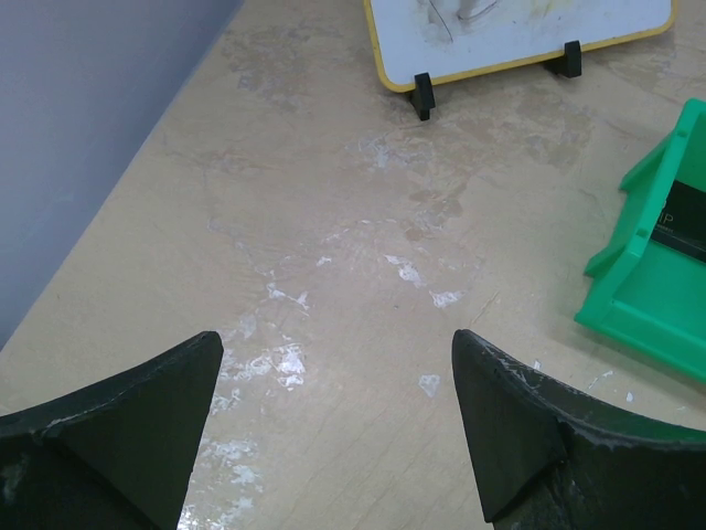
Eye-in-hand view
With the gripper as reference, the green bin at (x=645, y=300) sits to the right.
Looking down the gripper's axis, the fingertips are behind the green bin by 130 millimetres.
